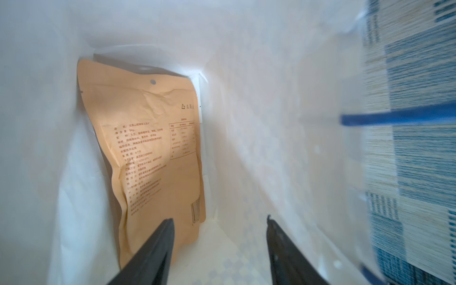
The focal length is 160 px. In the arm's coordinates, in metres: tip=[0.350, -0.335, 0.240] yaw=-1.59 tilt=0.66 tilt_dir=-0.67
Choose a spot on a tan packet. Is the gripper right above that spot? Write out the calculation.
Tan packet: at (141, 109)
Spot straight below the gripper: (173, 180)
Gap right in the picture ≈ -0.043 m
Gap up in the picture ≈ 0.088 m
Picture right, in the arm's axes = (cos(yaw), sin(yaw)) = (cos(-1.59), sin(-1.59)) = (-0.019, -1.000)
Picture up, in the arm's axes = (-sin(yaw), cos(yaw)) = (1.000, -0.019)
Move = gap right × picture right + gap up × picture up = -0.043 × (-0.019, -1.000) + 0.088 × (1.000, -0.019) = (0.089, 0.041) m
Target = tip + move = (0.350, -0.335) + (0.089, 0.041) = (0.439, -0.294) m
Length of the move = √(0.089² + 0.041²) = 0.098 m
Lined up (within 0.02 m)? 0.098 ≥ 0.02, so no
